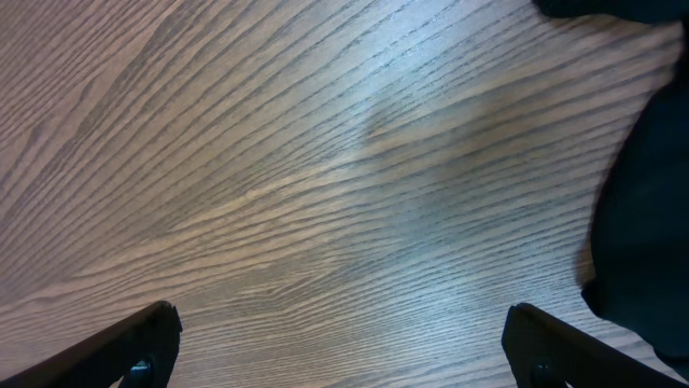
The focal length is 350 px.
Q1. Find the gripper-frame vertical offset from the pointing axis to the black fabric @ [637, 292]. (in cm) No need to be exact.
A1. Down by 5 cm

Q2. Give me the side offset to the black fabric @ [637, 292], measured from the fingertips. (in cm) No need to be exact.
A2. Right by 15 cm

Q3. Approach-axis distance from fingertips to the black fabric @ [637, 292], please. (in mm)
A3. 68 mm

